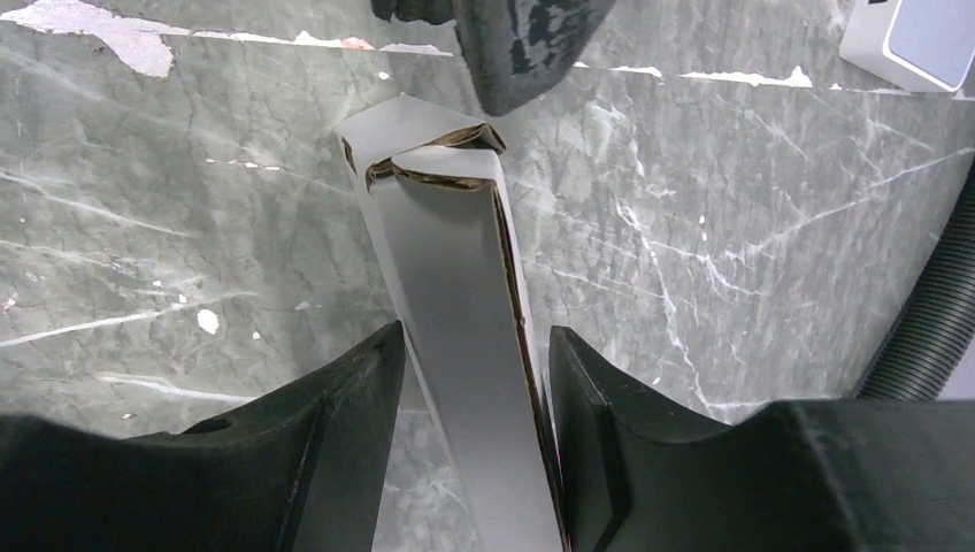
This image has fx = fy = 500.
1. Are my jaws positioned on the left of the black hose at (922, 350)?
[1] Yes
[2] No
[1] Yes
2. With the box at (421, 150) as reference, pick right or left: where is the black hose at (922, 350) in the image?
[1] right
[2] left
[1] right
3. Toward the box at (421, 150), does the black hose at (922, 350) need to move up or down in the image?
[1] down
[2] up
[2] up
